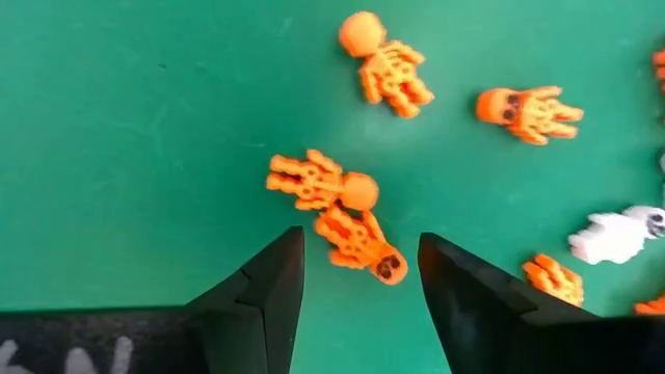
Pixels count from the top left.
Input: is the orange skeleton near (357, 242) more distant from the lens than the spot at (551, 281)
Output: nope
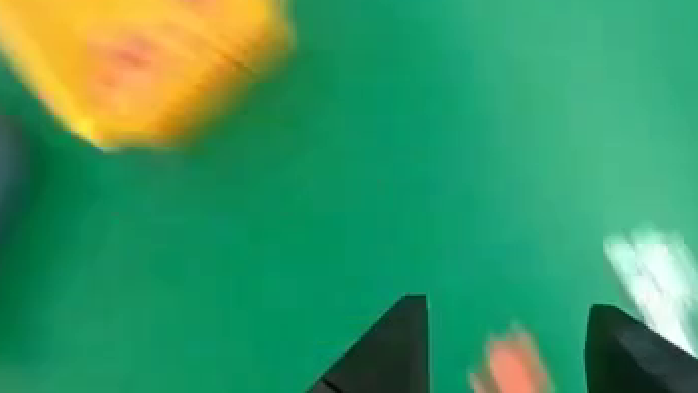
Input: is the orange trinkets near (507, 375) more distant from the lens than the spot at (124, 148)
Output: nope
